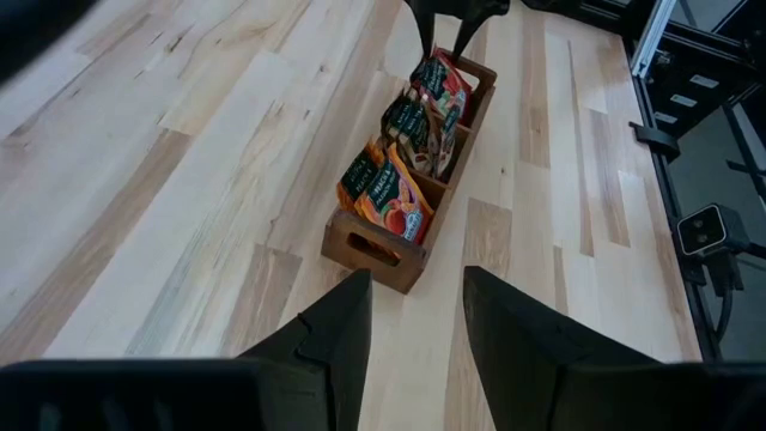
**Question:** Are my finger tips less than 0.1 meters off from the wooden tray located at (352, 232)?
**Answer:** No

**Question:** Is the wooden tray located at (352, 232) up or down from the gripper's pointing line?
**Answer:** Down

